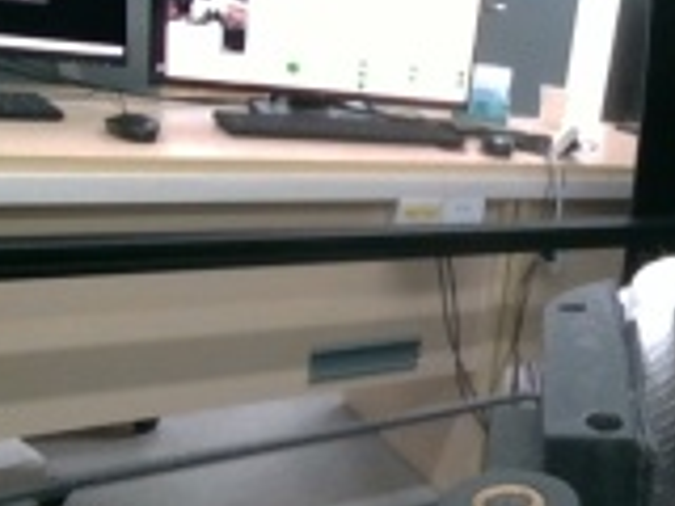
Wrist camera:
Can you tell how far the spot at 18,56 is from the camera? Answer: Estimated at 1.68 m.
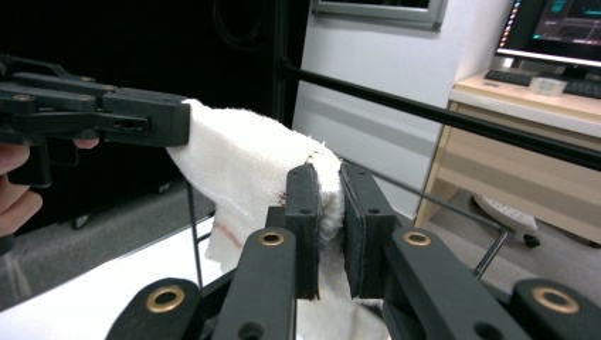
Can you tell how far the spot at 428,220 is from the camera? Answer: Estimated at 1.63 m.
